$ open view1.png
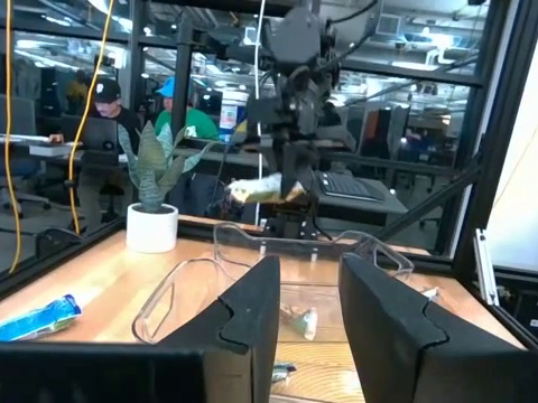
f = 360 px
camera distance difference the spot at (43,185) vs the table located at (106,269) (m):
2.8
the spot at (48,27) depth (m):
3.5
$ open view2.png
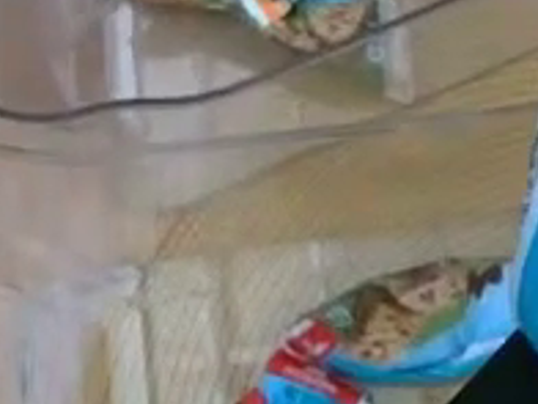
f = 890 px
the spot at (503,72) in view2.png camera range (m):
0.4
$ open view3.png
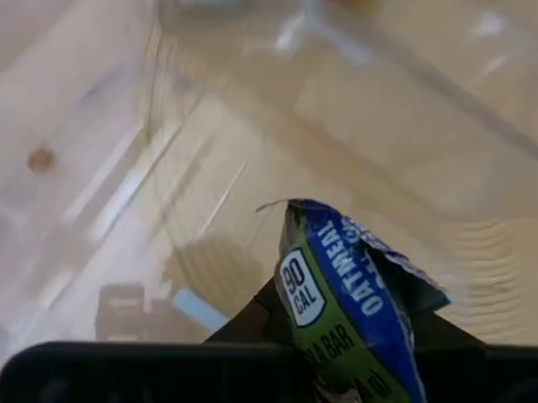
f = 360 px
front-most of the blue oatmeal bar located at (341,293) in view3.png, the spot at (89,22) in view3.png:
blue oatmeal bar located at (341,293) in view3.png
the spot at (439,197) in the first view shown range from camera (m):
0.8
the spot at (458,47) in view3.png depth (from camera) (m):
0.2
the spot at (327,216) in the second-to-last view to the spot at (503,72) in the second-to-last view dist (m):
0.1
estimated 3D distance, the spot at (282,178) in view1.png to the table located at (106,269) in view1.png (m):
0.3
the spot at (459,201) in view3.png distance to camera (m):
0.2
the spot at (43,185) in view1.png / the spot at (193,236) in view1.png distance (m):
3.2
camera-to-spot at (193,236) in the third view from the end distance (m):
0.8
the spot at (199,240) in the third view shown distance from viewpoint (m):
0.2
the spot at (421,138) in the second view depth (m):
0.4
